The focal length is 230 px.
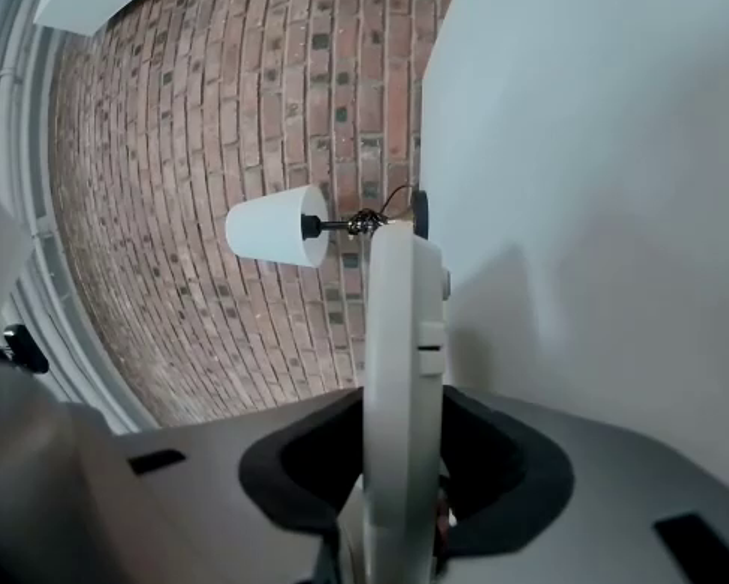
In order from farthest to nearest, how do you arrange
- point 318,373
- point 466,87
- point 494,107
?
point 318,373 → point 466,87 → point 494,107

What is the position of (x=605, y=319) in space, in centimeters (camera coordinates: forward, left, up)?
(5.2, -8.2, -1.1)

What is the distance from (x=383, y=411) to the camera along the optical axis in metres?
0.074

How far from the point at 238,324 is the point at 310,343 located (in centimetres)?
24.5

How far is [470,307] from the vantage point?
7.43 inches

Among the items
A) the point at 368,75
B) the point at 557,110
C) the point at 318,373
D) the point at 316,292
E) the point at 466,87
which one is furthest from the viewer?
the point at 318,373

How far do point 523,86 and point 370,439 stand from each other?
0.188 metres

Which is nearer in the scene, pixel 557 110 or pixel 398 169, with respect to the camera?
pixel 557 110

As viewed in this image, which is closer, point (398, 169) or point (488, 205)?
point (488, 205)

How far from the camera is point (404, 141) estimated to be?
0.430m

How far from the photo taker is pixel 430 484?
7.1 centimetres

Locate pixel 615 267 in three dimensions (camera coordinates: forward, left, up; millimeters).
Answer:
(47, -82, 7)

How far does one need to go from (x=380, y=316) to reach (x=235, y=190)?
61.1 centimetres

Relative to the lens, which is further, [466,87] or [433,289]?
[466,87]

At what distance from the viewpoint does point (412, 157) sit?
443 mm

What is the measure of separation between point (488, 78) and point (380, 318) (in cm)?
19.1

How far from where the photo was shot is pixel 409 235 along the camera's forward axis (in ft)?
0.278

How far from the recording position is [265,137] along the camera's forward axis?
0.456 m

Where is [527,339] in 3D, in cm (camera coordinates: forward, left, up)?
(10.2, -8.7, -2.7)

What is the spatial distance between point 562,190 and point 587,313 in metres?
0.054

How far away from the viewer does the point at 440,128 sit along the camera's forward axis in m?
0.252

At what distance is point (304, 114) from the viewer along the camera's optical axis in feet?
1.398
